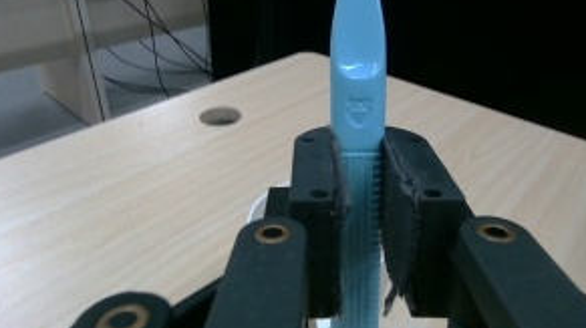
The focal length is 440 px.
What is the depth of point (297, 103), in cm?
55.8
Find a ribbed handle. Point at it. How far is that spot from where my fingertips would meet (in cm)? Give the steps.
Where the fingertips would meet: pixel (359, 162), depth: about 11.4 cm
Ribbed handle: pixel (359, 194), depth: about 9.8 cm
Forward = object depth - fingertip depth = 9.8 - 11.4 = -1.6 cm
Right of the fingertips: about -0.1 cm
Down from the fingertips: about 0.6 cm
Total distance = sqrt(forward^2 + right^2 + down^2) = sqrt((-1.6)^2 + (-0.1)^2 + 0.6^2) = 1.7 cm
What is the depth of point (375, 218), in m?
0.099
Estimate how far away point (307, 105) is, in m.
0.552
